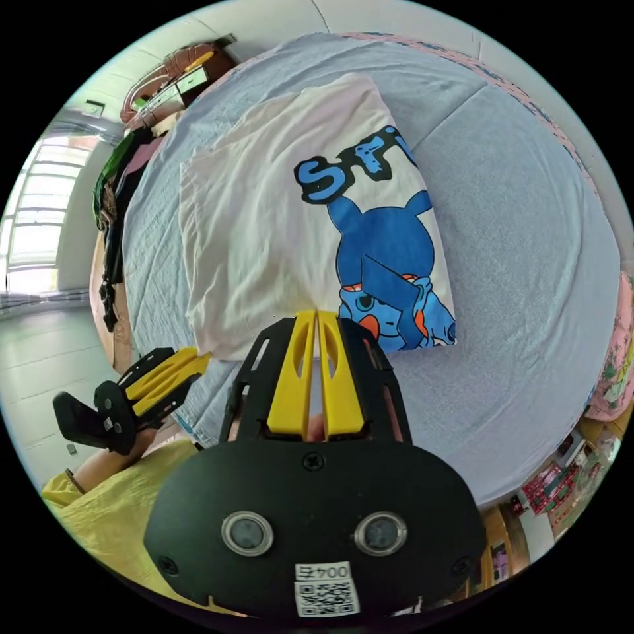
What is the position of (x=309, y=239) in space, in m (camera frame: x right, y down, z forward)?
(-0.010, -0.086, 0.182)

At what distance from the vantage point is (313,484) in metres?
0.04

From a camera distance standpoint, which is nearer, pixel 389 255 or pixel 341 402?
pixel 341 402

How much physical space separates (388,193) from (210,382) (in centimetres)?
34.7

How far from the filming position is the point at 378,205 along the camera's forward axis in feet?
0.51

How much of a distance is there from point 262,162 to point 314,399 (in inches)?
12.25

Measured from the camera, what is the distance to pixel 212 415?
26.6cm

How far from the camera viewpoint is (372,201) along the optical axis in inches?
6.22

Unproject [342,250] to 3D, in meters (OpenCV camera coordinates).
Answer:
(0.023, -0.071, 0.174)

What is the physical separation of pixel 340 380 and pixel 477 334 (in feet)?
0.59

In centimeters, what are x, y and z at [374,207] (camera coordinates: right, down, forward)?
(5.5, -11.4, 15.8)

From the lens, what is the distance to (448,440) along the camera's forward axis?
0.17 m

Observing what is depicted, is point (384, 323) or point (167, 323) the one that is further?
point (167, 323)

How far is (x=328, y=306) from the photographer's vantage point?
0.18 metres

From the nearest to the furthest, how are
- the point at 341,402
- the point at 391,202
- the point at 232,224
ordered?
the point at 341,402
the point at 391,202
the point at 232,224

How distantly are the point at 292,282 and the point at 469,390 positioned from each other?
0.780 ft

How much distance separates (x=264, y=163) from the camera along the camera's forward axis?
18.2 centimetres

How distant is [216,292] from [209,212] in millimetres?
115

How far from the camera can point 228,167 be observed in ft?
0.64

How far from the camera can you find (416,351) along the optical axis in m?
0.17

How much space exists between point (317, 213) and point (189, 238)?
0.18 m

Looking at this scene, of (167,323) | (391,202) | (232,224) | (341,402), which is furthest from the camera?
(167,323)

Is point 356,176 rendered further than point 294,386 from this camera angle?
Yes
